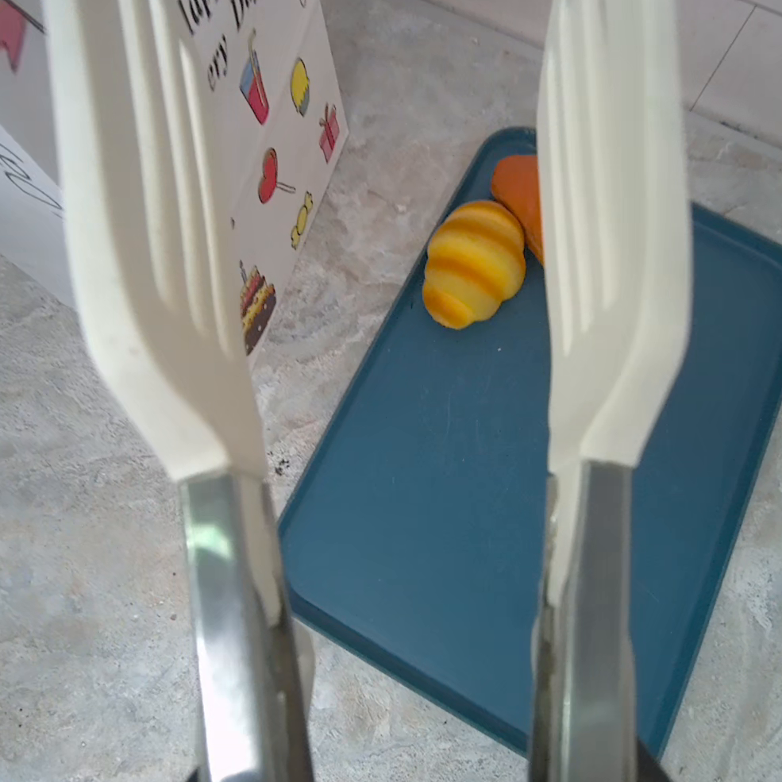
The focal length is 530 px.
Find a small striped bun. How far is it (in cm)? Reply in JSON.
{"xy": [477, 264], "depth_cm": 35.8}
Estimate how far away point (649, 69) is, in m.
0.066
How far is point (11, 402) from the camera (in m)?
0.377
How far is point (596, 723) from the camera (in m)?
0.062
